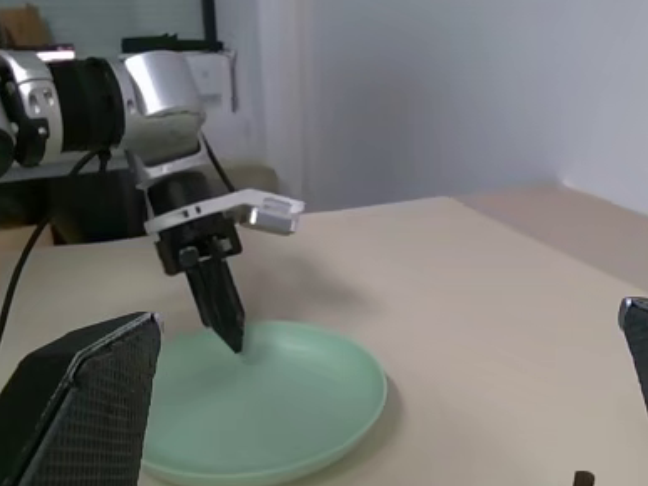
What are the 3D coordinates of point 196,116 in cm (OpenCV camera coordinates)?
(-9.3, -9.1, 49.1)

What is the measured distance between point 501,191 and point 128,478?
0.940 meters

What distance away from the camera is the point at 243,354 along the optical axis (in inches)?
20.08

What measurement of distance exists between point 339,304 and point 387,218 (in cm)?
27.3

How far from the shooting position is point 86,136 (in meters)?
0.441

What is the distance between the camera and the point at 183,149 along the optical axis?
0.507 meters

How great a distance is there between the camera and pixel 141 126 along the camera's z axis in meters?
0.468

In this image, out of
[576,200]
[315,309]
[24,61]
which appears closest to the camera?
[24,61]

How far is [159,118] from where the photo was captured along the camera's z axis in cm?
47.2

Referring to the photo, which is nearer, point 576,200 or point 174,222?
point 174,222

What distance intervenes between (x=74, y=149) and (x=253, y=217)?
0.140 metres

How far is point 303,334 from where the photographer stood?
0.518 meters

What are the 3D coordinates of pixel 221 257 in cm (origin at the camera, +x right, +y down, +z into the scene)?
(-7.6, 1.2, 49.9)

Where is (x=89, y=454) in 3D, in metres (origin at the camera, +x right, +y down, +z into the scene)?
(-0.026, 0.023, 0.072)

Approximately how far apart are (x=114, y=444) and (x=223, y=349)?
44.5cm

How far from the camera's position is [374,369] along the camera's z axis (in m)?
0.465

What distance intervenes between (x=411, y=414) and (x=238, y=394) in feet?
0.400

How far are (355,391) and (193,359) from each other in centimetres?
13.3

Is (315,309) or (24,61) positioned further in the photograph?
(315,309)

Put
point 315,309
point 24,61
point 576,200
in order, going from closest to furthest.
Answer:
1. point 24,61
2. point 315,309
3. point 576,200

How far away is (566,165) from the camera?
3.343 ft

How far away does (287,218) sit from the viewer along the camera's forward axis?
526 mm
